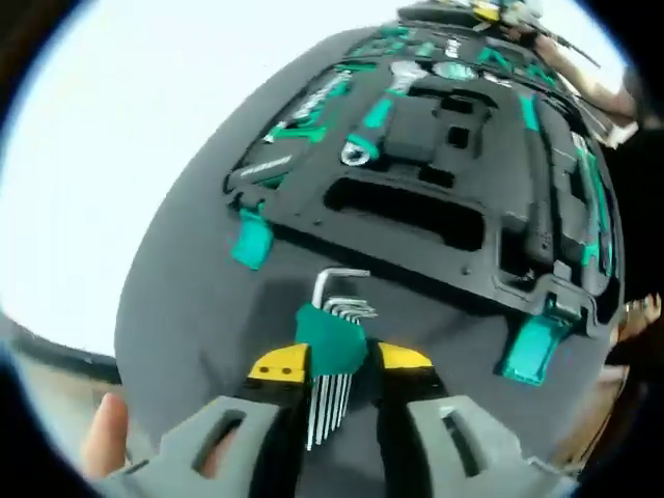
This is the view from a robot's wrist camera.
| the open toolbox at (436, 177) vs the spot at pixel (224, 278) nearer | the open toolbox at (436, 177) |
| the spot at pixel (403, 126) vs the dark mat at (177, 311) nearer | the spot at pixel (403, 126) |
| the spot at pixel (257, 187) vs the spot at pixel (219, 237) nearer | the spot at pixel (257, 187) |
| the spot at pixel (178, 177) vs the spot at pixel (201, 296) nearer | the spot at pixel (201, 296) |
| the spot at pixel (223, 317) camera range | 18cm |
